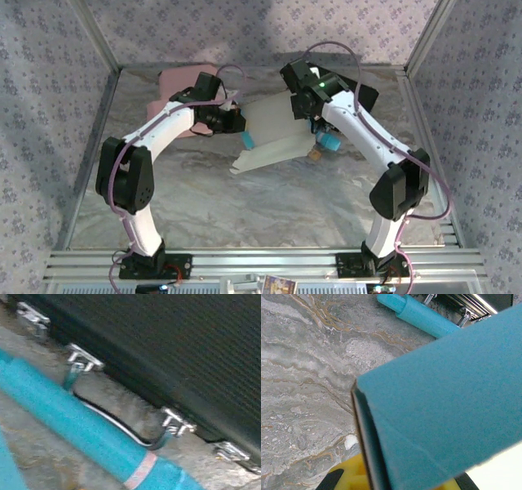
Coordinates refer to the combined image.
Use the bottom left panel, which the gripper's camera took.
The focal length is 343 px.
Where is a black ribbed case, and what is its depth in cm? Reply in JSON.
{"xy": [190, 314], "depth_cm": 27.0}
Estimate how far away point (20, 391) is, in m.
0.272
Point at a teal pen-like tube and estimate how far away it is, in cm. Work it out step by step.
Position in the image: (93, 437)
Edges: (77, 447), (103, 414)
Size in the image = sqrt((103 - 77)^2 + (447 - 414)^2) = 42 px
Physical size: about 3.4 cm
Depth = focal length * physical size / size in the image = 343 * 3.4 / 42 = 27.8 cm
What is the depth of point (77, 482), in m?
0.299
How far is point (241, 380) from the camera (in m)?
0.273
